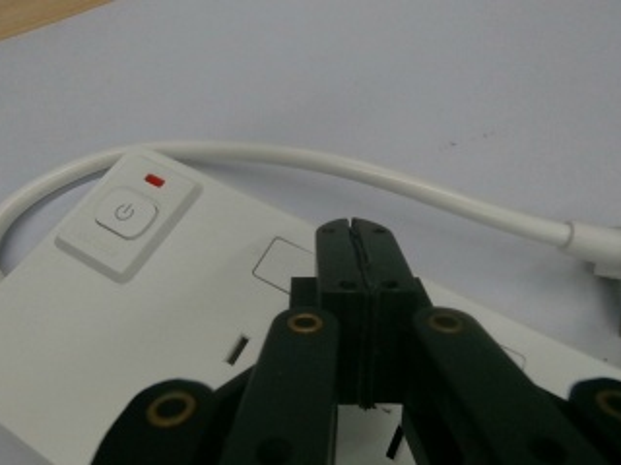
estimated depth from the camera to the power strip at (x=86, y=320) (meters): 0.11
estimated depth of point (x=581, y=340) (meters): 0.13
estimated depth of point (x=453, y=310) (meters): 0.07
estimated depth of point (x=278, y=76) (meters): 0.19
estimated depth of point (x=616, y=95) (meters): 0.19
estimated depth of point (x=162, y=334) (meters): 0.11
